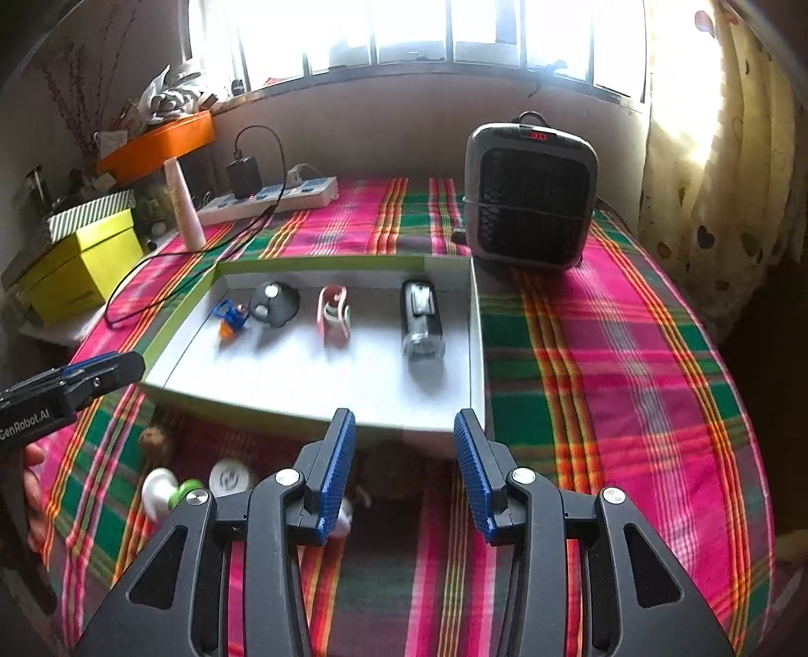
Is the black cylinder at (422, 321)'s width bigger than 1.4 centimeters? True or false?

True.

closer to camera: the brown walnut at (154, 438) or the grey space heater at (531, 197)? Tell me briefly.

Going with the brown walnut.

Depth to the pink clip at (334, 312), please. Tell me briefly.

It's 22.4 centimeters away.

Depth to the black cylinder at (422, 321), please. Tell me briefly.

Estimated at 20.4 centimeters.

